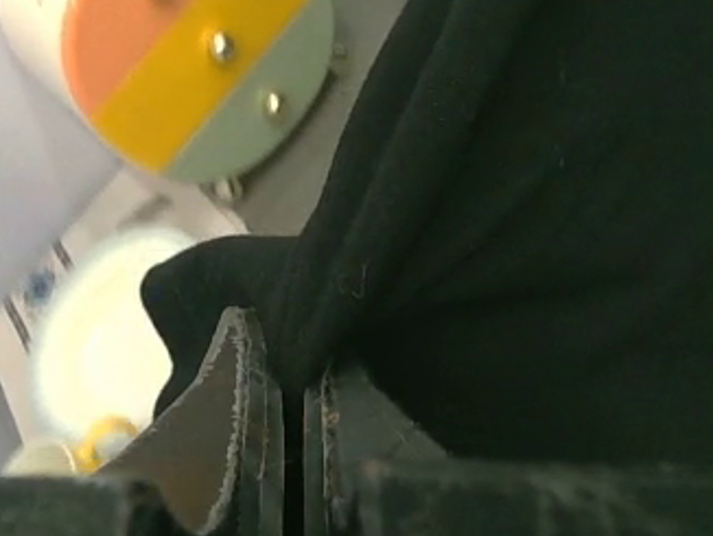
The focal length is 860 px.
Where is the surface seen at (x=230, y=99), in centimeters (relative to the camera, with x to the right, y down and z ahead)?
(-10.4, -13.8, 69.4)

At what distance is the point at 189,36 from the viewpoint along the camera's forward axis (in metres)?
0.65

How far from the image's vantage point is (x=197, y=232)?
78.4 cm

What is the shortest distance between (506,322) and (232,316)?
1.82 inches

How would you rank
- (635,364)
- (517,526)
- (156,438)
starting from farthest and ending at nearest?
1. (635,364)
2. (156,438)
3. (517,526)

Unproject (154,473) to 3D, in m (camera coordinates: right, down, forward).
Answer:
(-0.018, 0.019, 0.078)

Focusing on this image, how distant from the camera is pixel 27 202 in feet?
2.88

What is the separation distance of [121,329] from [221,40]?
0.27 metres

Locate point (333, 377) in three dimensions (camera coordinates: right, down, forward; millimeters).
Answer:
(-3, 14, 108)

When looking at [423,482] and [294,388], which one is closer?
[423,482]

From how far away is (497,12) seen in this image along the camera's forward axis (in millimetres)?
118

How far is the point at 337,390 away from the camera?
10.4cm

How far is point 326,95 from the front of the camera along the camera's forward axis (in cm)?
77.6

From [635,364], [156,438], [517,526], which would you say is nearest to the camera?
[517,526]

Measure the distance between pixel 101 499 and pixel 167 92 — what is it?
65.8 centimetres

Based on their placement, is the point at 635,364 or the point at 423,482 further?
the point at 635,364

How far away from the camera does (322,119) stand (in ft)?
2.52

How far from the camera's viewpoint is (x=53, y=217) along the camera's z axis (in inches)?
35.67

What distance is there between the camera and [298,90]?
2.411 feet

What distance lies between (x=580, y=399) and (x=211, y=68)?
1.848 ft

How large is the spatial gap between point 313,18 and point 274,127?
0.10 m
